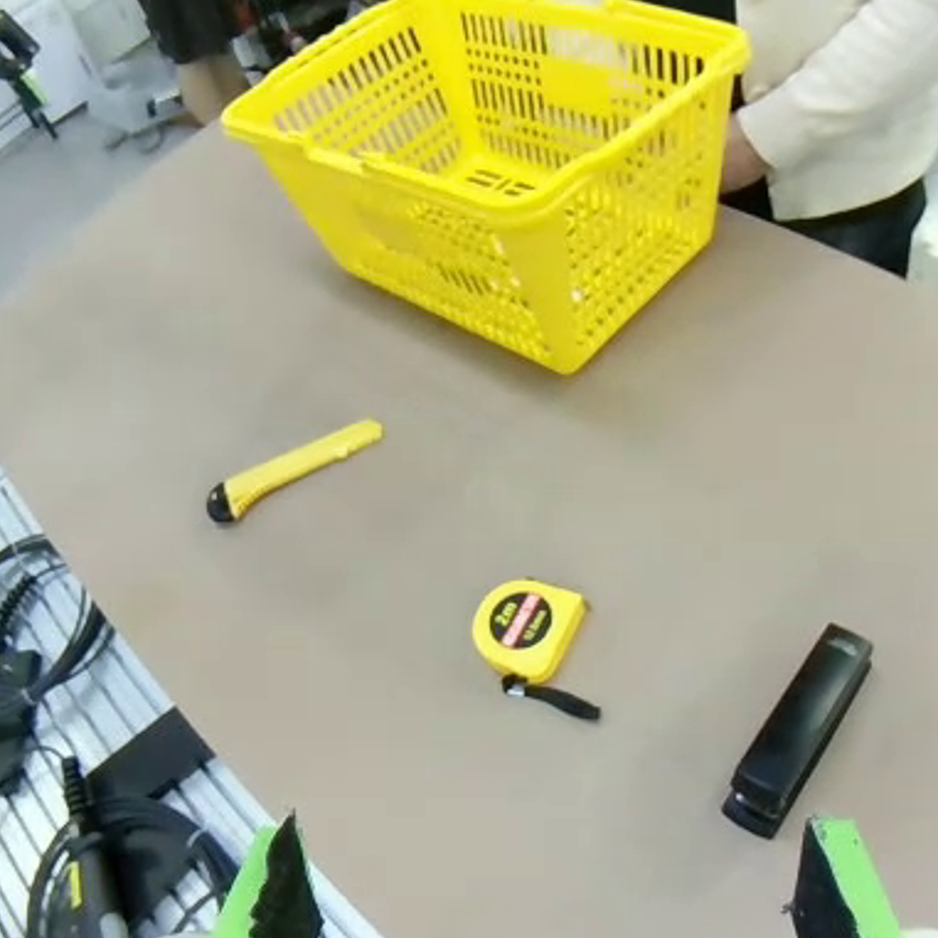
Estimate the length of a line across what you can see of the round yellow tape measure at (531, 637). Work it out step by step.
Physical span ≈ 7.3 cm
Edge pixels: (525, 579), (539, 699)
Span in the image = √((539 − 525)² + (699 − 579)²) = 121 px
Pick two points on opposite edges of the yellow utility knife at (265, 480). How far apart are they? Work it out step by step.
Physical span ≈ 13.9 cm
Edge pixels: (208, 513), (368, 422)
Span in the image = √((368 − 208)² + (513 − 422)²) = 184 px
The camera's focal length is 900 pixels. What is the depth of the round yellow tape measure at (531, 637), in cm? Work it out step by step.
Distance from the camera = focal length × physical span ÷ span in the image = 900 × 7.3 ÷ 121 = 54.3 cm
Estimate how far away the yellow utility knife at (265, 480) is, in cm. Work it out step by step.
Distance from the camera = focal length × physical span ÷ span in the image = 900 × 13.9 ÷ 184 = 68.0 cm
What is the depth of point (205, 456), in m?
0.691
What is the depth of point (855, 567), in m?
0.528
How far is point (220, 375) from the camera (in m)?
0.739
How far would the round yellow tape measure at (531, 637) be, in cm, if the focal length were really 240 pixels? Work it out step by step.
Distance from the camera = focal length × physical span ÷ span in the image = 240 × 7.3 ÷ 121 = 14.5 cm
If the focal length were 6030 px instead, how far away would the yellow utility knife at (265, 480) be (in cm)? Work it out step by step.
Distance from the camera = focal length × physical span ÷ span in the image = 6030 × 13.9 ÷ 184 = 455.5 cm
